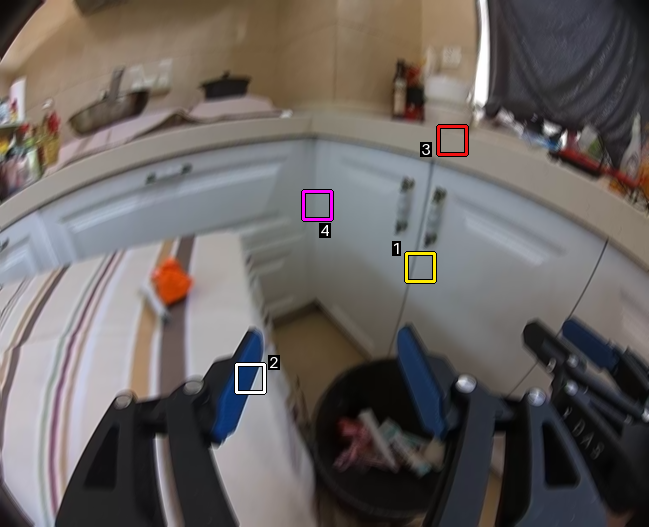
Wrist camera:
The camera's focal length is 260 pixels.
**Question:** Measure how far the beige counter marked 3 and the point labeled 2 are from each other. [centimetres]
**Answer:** 42.3 cm.

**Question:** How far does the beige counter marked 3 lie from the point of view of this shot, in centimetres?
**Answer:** 34.7 cm.

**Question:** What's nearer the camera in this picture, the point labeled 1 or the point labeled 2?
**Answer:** The point labeled 2.

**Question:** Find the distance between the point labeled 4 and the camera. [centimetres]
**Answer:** 80.6 cm.

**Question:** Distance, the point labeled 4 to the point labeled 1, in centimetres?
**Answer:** 40.4 cm.

